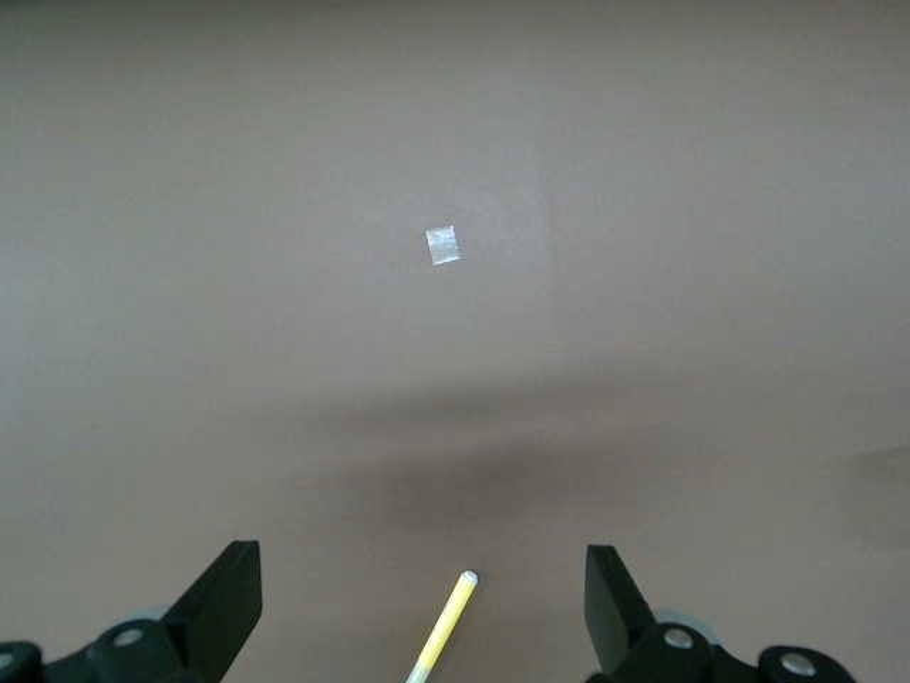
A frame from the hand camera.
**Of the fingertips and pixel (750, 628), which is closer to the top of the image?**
The fingertips.

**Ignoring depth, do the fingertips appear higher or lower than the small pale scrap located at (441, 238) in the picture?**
Lower.

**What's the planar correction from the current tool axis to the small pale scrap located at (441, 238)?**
0.2 in to the left, then 5.1 in up.

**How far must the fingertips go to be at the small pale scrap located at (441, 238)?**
Roughly 13.8 in.

